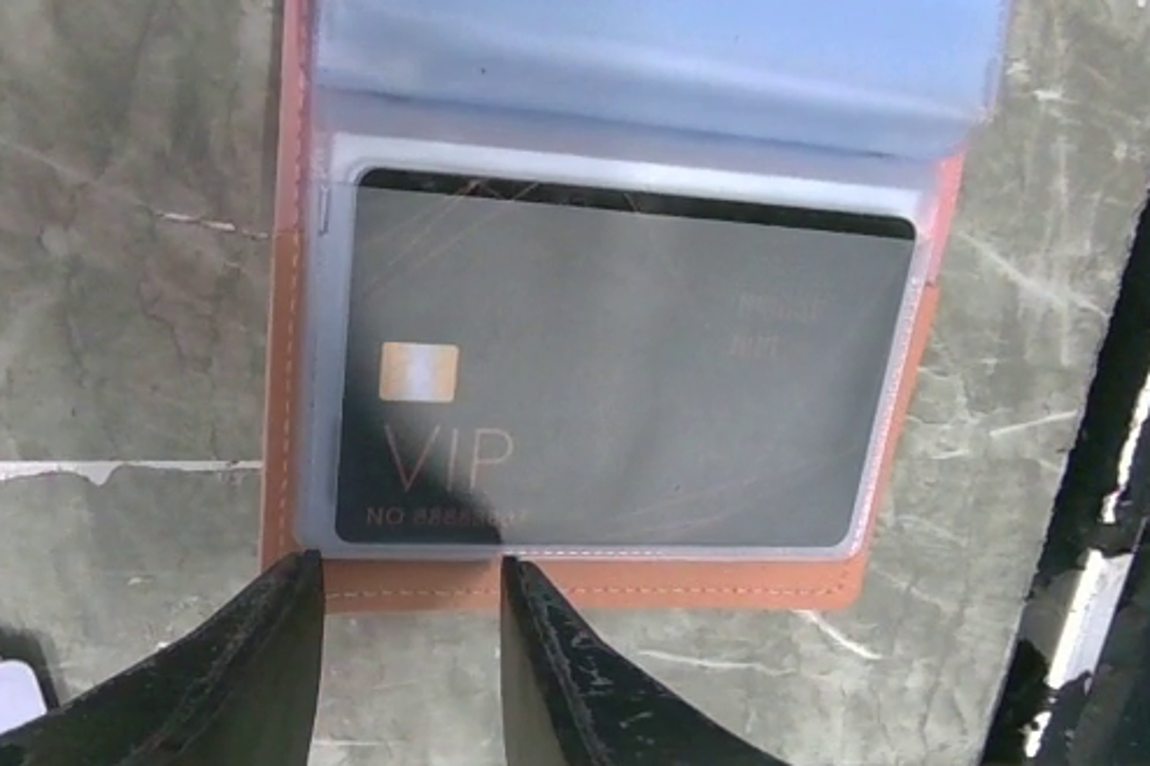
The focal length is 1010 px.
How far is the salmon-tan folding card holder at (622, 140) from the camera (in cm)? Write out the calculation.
True span ≈ 10.2 cm
Opposite edges: (273, 253), (939, 253)
Span in the image = 939 - 273 = 666 px
Depth = focal length * true span / span in the image = 1010 * 10.2 / 666 = 15.5 cm
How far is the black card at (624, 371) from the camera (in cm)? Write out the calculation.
True span ≈ 5.5 cm
Opposite edges: (611, 548), (637, 195)
Span in the image = sqrt((637 - 611)^2 + (548 - 195)^2) = 354 px
Depth = focal length * true span / span in the image = 1010 * 5.5 / 354 = 15.7 cm
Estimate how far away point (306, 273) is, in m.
0.138
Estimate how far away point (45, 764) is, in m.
0.072
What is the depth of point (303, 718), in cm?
12.7
